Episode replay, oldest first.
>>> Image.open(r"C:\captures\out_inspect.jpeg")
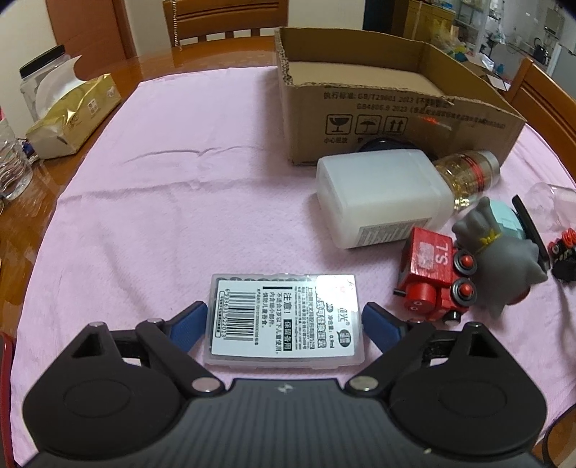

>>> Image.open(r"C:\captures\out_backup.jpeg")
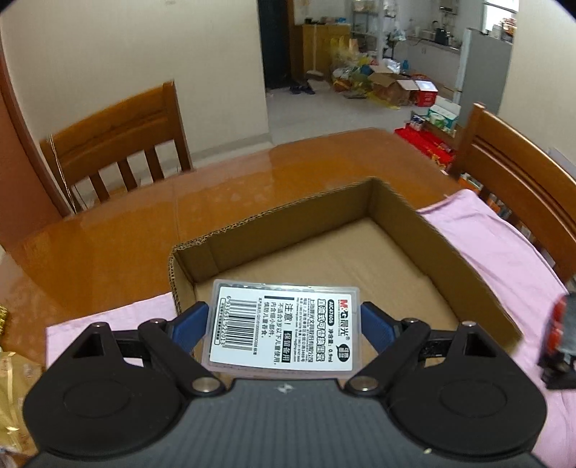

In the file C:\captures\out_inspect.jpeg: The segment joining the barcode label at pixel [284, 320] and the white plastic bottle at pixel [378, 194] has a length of 9 centimeters.
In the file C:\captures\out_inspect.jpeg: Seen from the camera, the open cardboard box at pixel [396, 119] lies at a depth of 19 centimeters.
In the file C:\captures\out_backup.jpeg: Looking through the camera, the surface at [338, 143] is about 53 centimeters away.
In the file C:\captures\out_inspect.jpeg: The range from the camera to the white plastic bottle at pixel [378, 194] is 16 centimeters.
